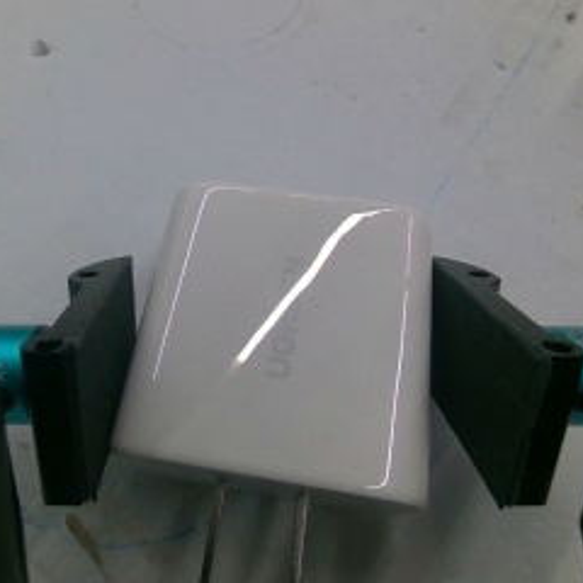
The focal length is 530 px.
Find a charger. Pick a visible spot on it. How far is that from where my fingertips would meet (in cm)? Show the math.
Where the fingertips would meet: pixel (278, 321), depth ≈ 11.2 cm
Charger: pixel (275, 404), depth ≈ 7.4 cm
Forward = object depth - fingertip depth = 7.4 - 11.2 = -3.8 cm
Right of the fingertips ≈ -0.4 cm
Down from the fingertips ≈ 0.9 cm
Straight-line distance = √(forward² + right² + down²) = √((-3.8)² + (-0.4)² + 0.9²) = 3.9 cm
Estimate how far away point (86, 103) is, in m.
0.138
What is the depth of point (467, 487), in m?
0.094
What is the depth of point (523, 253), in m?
0.112
